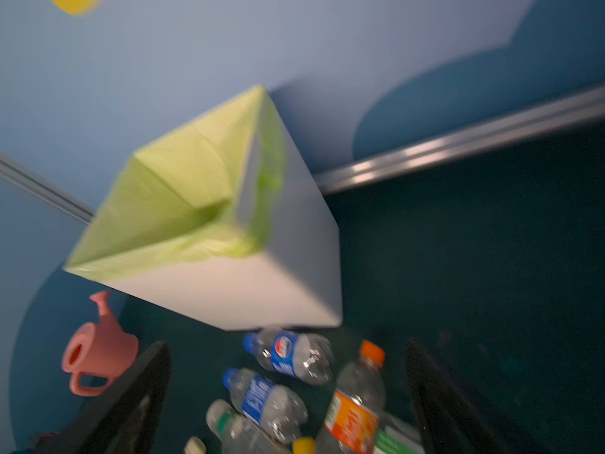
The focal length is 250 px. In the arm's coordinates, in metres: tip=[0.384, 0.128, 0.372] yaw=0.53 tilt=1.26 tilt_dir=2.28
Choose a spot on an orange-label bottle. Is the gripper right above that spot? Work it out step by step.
Orange-label bottle: at (351, 421)
Spot straight below the gripper: (412, 428)
Gap right in the picture ~ -0.059 m
Gap up in the picture ~ 0.006 m
Picture right, in the arm's axes = (cos(yaw), sin(yaw)) = (cos(0.53), sin(0.53)) = (0.863, 0.506)
Picture up, in the arm's axes = (-sin(yaw), cos(yaw)) = (-0.506, 0.863)
Move = gap right * picture right + gap up * picture up = -0.059 * (0.863, 0.506) + 0.006 * (-0.506, 0.863) = (-0.054, -0.025) m
New position = tip + move = (0.384, 0.128) + (-0.054, -0.025) = (0.330, 0.103) m
Length of the move = sqrt((-0.054)**2 + (-0.025)**2) = 0.060 m
Lined up (within 0.02 m)? 0.060 >= 0.02, so no
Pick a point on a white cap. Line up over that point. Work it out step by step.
White cap: at (220, 407)
Spot straight below the gripper: (412, 428)
Gap right in the picture ~ -0.277 m
Gap up in the picture ~ 0.035 m
Picture right, in the arm's axes = (cos(yaw), sin(yaw)) = (cos(0.53), sin(0.53)) = (0.863, 0.506)
Picture up, in the arm's axes = (-sin(yaw), cos(yaw)) = (-0.506, 0.863)
Move = gap right * picture right + gap up * picture up = -0.277 * (0.863, 0.506) + 0.035 * (-0.506, 0.863) = (-0.257, -0.110) m
New position = tip + move = (0.384, 0.128) + (-0.257, -0.110) = (0.127, 0.018) m
Length of the move = sqrt((-0.257)**2 + (-0.110)**2) = 0.280 m
Lined up before moving (within 0.02 m)? 0.280 >= 0.02, so no
